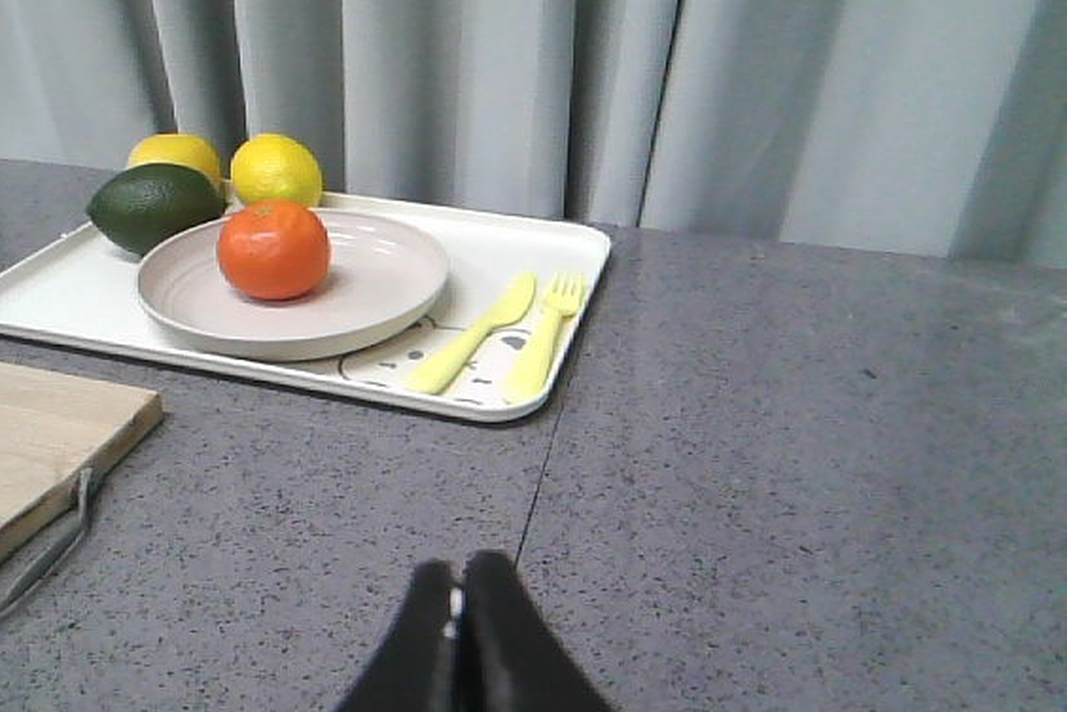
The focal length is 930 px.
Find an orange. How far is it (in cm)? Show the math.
Pixel: (275, 247)
Endpoints: (218, 249), (330, 249)
Span in pixels = 330 - 218 = 112 px
Physical span: about 7.0 cm
Distance from the camera = focal length * physical span / span in pixels = 930 * 7.0 / 112 = 58.1 cm
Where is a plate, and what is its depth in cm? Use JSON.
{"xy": [388, 271], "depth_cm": 65.9}
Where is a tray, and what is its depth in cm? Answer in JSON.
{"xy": [72, 298], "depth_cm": 61.7}
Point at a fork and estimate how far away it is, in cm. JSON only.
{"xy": [564, 294], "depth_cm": 61.4}
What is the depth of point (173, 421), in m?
0.50
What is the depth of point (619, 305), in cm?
62.3
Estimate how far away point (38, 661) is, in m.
0.36
